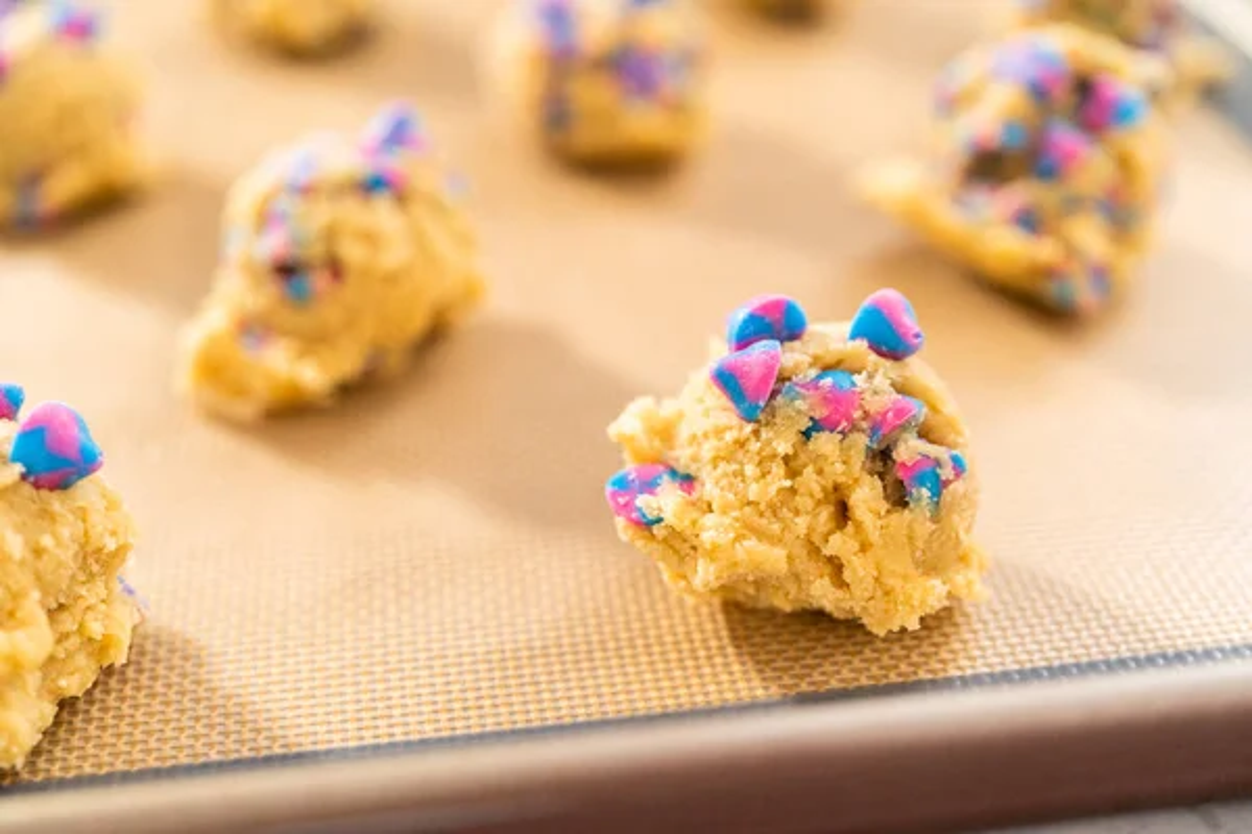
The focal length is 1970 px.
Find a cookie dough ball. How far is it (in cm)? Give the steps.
Location: (808, 470)
Opposite edges: (612, 436), (975, 499)
Span in pixels = sqrt((975 - 612)^2 + (499 - 436)^2) = 368 px
Real span ≈ 4.2 cm
Depth = focal length * real span / span in pixels = 1970 * 4.2 / 368 = 22.5 cm
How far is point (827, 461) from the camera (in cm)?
22.3
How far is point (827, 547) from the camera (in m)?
0.224
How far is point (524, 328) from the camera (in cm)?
29.1
